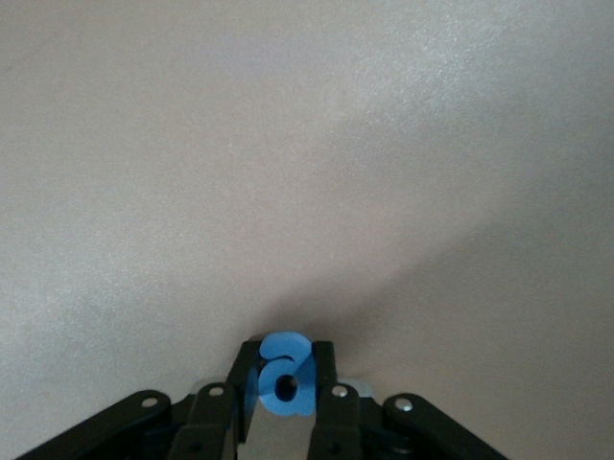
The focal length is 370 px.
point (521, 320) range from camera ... 6 inches
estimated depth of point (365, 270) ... 6 inches
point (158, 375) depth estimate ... 6 inches
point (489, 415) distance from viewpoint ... 6 inches
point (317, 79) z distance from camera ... 6 inches
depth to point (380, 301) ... 6 inches
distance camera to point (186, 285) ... 6 inches
